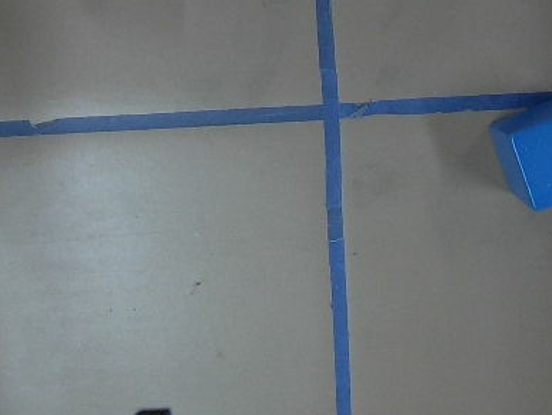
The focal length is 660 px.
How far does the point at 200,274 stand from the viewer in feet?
1.45

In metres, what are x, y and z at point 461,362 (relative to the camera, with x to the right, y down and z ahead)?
(0.125, 0.105, 0.445)

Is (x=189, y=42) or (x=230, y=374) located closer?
(x=189, y=42)

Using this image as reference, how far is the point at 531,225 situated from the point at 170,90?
0.24 m

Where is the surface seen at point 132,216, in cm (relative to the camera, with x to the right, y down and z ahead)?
(-9.2, 0.6, 43.4)

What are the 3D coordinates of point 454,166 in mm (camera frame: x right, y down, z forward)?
(113, -26, 413)

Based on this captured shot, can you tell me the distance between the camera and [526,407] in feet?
1.48

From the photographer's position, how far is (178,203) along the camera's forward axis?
43.0cm

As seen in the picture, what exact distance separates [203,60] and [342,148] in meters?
0.10

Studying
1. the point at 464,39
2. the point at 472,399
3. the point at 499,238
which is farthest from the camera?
the point at 472,399

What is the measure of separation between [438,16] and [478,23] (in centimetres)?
2.5

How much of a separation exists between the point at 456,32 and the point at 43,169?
27.2 centimetres

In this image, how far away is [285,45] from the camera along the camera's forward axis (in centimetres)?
40.2

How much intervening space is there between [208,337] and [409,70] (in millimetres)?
218

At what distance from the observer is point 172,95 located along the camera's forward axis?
0.41m

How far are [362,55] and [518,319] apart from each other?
0.20m

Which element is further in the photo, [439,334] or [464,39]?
[439,334]

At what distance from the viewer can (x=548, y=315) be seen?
43.3cm

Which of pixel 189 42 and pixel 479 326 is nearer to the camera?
pixel 189 42

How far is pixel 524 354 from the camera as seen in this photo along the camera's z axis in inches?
17.36

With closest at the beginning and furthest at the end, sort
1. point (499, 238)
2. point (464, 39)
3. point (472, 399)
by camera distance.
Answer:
point (464, 39) < point (499, 238) < point (472, 399)

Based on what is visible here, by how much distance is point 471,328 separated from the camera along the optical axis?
17.27 inches

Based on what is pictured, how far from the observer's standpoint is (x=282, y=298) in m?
0.44
